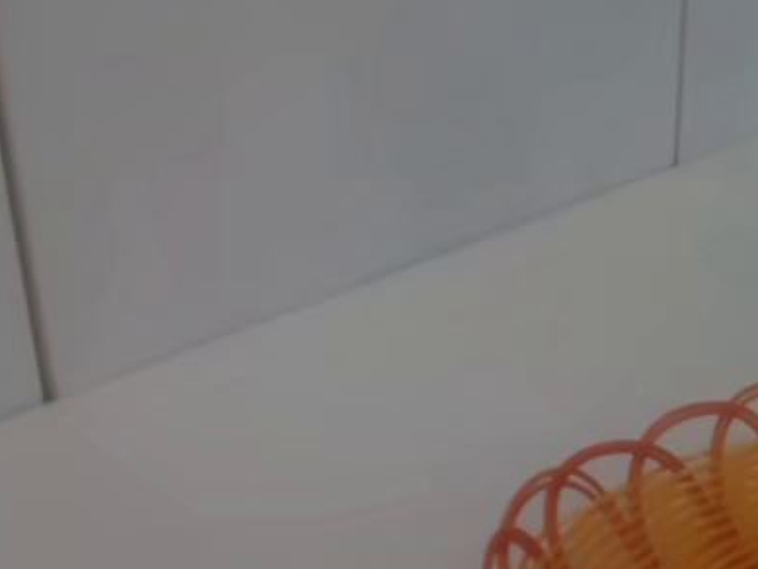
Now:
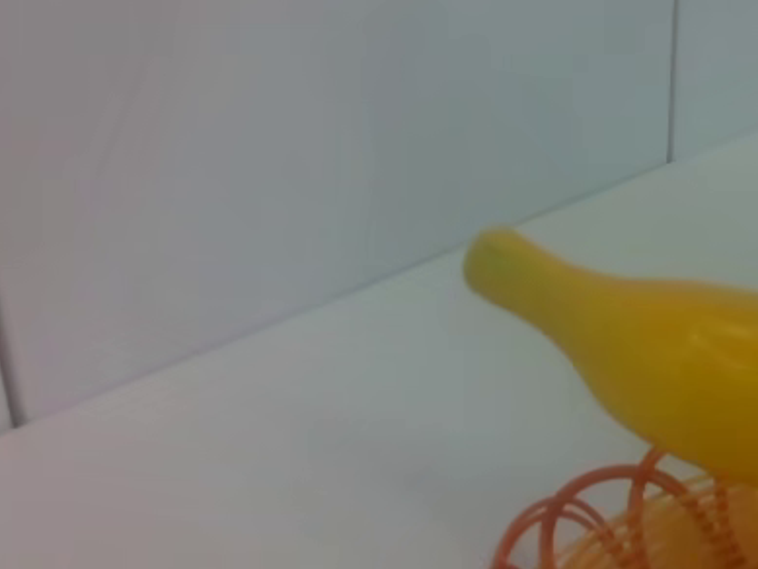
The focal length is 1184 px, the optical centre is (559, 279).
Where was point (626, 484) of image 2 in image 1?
[627, 458]
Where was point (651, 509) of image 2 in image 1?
[650, 483]
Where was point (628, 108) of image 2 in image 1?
[635, 112]
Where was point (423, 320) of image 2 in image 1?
[435, 311]
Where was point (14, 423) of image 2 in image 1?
[46, 399]
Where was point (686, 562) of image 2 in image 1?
[682, 532]
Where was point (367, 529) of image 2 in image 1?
[380, 501]
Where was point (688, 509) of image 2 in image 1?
[685, 484]
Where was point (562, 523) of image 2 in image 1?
[565, 492]
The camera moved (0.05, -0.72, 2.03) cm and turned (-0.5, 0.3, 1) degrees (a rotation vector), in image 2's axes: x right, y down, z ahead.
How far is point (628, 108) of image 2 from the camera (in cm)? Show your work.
In image 1: (635, 112)
Lens distortion: small
Without the rotation = (635, 112) rotated by (0.5, -0.3, -1) degrees = (626, 100)
Parallax in y = 100 - 108 = -8 px, too small to triangulate
Depth ~ 63.8 cm
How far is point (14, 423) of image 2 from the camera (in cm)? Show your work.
In image 1: (46, 399)
Lens distortion: small
Without the rotation = (46, 399) rotated by (0.5, -0.3, -1) degrees = (41, 398)
Parallax in x = 41 - 14 = 27 px
Pixels from centre = 41 - 559 = -518 px
Depth = (focal length * move right - pixels from centre * move ahead) / parallax = (1184 * 0.05 - (-518) * 2.03) / 27 = (59.2 - (-1051.54)) / 27 = 1110.74 / 27 = 41.1 cm
